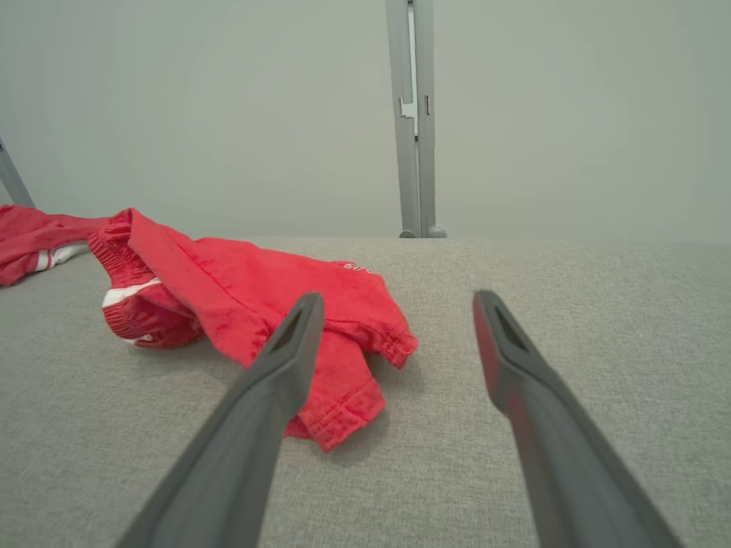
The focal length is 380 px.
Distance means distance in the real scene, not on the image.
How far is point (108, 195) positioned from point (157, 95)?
12.12 inches

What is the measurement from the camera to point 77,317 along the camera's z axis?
0.377 meters

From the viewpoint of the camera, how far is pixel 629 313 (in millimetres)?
295

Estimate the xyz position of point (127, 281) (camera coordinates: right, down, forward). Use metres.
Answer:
(-0.181, 0.006, 0.292)

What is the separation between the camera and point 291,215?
865 mm

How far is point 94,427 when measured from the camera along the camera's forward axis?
257 millimetres

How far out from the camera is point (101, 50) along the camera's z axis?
2.510 ft

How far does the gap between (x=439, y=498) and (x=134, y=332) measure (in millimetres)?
232

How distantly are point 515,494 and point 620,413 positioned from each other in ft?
0.287

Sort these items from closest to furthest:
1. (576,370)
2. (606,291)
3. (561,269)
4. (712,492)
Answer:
(712,492) < (576,370) < (606,291) < (561,269)

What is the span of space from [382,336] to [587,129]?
0.649 meters

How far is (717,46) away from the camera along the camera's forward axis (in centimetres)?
54.9

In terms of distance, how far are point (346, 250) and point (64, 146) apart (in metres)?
0.861

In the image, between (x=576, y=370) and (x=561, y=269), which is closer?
(x=576, y=370)

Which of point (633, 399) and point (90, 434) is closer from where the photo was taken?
point (633, 399)

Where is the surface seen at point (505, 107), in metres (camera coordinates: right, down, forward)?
(0.257, -0.304, 0.668)

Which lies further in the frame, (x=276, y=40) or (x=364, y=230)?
(x=364, y=230)

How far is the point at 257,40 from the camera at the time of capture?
2.287ft

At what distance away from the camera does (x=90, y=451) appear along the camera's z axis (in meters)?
0.242

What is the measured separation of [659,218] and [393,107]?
22.09 inches

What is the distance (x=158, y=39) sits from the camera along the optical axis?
73.2cm

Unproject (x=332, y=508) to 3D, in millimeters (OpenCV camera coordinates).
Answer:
(-17, 122, 194)

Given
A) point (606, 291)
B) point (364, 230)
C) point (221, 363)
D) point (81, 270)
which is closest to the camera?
point (221, 363)
